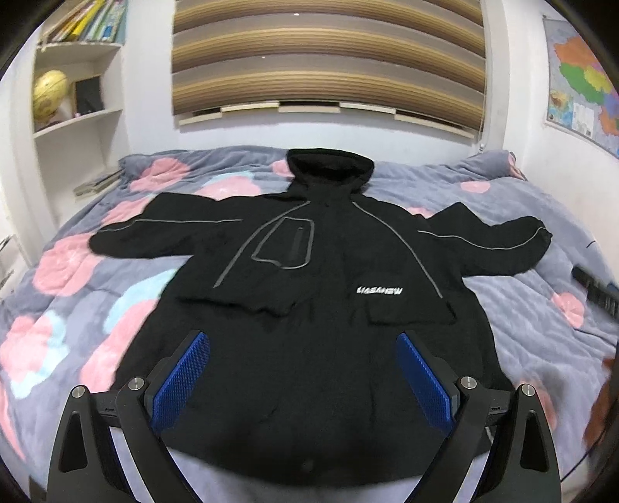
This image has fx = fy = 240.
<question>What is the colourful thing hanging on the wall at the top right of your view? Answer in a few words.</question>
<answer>A colourful map</answer>
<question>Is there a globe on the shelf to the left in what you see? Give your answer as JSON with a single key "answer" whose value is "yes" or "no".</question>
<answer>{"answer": "yes"}</answer>
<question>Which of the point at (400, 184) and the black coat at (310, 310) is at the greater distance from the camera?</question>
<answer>point at (400, 184)</answer>
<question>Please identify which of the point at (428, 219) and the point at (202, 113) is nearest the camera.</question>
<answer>point at (428, 219)</answer>
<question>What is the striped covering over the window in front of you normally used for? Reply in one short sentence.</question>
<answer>It is used to block or let in light through the window and give privacy.</answer>
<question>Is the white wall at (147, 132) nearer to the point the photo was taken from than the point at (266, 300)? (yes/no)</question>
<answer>No</answer>
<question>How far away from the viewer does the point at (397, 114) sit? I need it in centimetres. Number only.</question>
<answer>78.6</answer>
